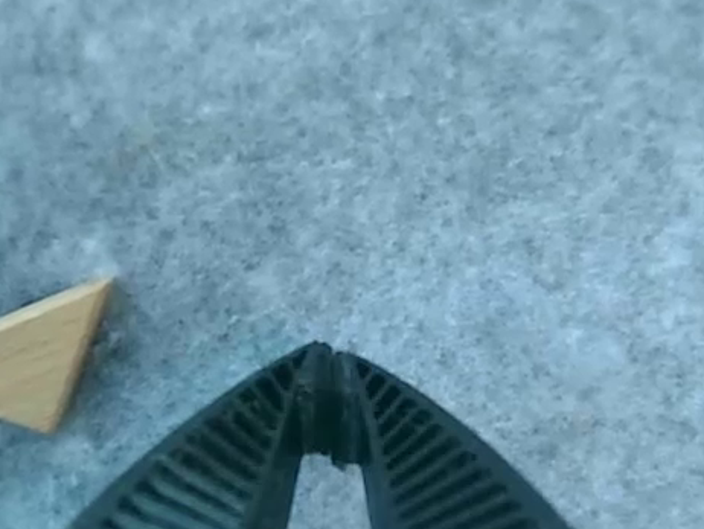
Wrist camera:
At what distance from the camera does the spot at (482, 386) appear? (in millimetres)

Approximately 131 mm.

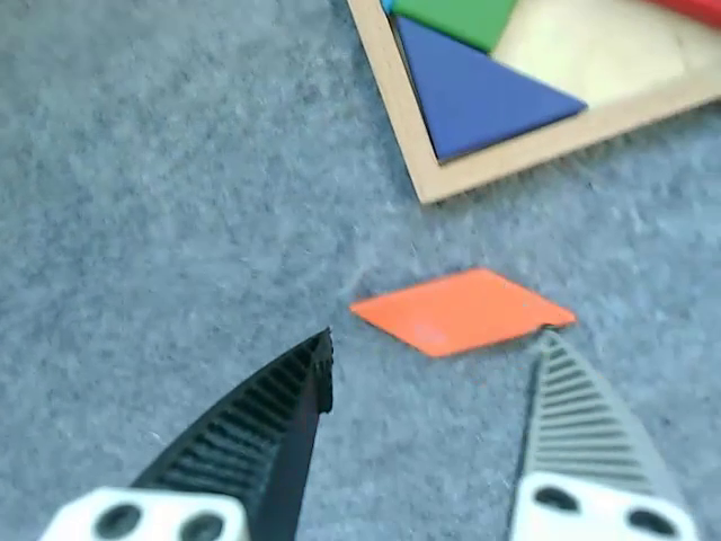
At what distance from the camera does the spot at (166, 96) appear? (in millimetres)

Approximately 184 mm.

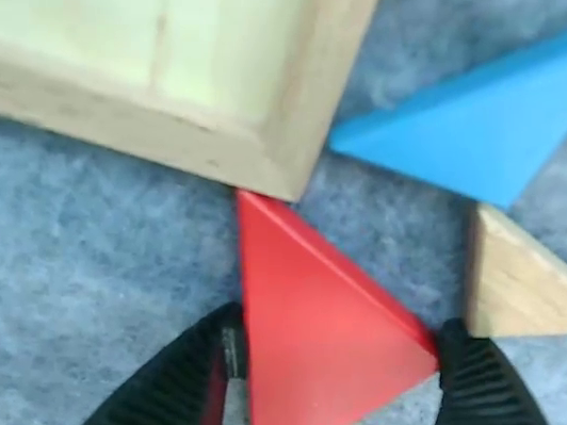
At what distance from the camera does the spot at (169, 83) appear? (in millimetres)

Approximately 82 mm.

